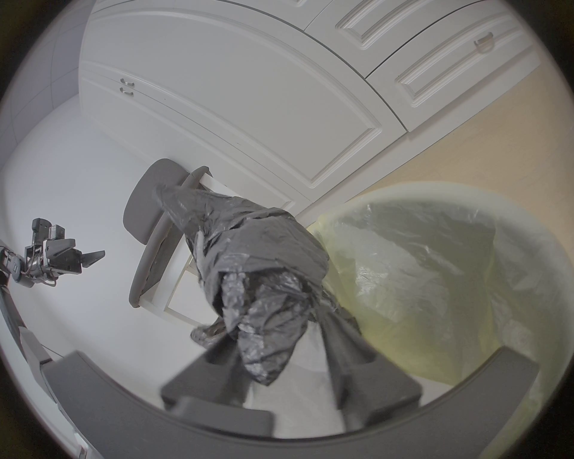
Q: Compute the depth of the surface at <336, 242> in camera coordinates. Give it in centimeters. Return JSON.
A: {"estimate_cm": 13.3}
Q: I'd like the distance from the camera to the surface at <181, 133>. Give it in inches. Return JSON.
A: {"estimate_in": 18.6}
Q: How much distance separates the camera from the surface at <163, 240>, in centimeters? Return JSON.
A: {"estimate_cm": 26.9}
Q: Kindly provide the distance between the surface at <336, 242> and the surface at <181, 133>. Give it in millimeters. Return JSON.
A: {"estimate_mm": 686}
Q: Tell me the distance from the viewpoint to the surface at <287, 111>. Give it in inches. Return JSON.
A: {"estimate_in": 14.4}
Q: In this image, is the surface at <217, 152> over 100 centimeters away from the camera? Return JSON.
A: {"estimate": false}
